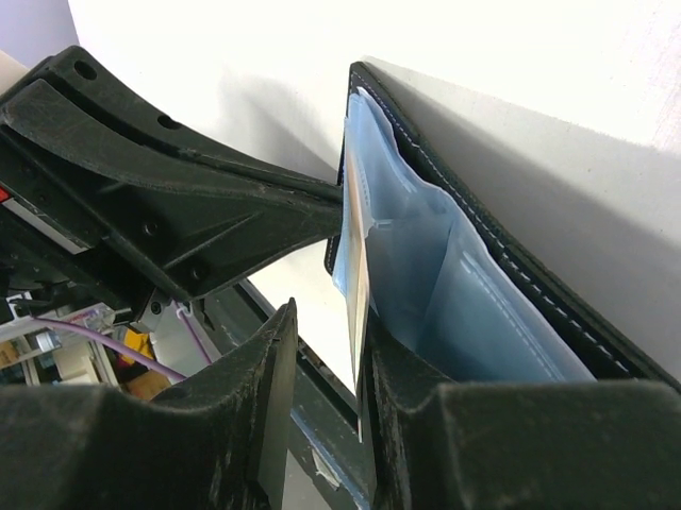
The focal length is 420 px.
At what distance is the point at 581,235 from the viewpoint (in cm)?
10.9

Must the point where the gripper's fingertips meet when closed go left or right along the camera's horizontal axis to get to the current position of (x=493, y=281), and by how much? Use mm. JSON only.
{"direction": "right", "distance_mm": 42}

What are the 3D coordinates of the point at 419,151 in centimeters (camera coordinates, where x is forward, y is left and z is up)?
(12.8, -2.3, 3.3)

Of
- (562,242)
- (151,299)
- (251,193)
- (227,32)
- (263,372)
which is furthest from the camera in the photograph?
(227,32)

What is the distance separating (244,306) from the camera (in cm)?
35.3

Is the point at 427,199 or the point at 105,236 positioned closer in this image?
the point at 427,199

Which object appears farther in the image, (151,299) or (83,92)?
(151,299)

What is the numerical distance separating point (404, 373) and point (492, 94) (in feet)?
0.267

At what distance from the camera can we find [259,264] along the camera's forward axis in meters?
0.185

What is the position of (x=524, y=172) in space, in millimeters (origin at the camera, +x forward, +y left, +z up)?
(116, -50, 24)

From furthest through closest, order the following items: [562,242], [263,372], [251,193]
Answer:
1. [251,193]
2. [562,242]
3. [263,372]

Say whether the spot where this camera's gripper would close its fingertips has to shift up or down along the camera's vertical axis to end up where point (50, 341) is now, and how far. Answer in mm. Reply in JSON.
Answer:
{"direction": "down", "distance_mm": 129}

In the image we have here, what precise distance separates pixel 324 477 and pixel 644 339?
28.7 cm

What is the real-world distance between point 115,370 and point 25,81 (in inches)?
104.53

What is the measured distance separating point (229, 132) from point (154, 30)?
0.120 meters

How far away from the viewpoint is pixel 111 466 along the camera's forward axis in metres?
0.037

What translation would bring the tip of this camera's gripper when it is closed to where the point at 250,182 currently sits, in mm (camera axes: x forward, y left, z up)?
(16, 31, 49)

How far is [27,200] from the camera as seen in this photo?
13.9 cm

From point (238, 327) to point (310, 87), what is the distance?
25.8cm

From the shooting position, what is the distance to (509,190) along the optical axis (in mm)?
121

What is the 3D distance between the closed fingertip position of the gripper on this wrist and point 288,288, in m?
0.121

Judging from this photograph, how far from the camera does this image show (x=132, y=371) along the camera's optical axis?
7.891 feet

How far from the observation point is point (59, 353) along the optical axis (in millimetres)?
2415

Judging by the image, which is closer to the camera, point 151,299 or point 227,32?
point 151,299

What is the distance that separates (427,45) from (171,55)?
0.772ft

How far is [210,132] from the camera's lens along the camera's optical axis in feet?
0.927

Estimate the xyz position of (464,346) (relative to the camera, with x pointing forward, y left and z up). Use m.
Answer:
(0.107, -0.031, -0.023)
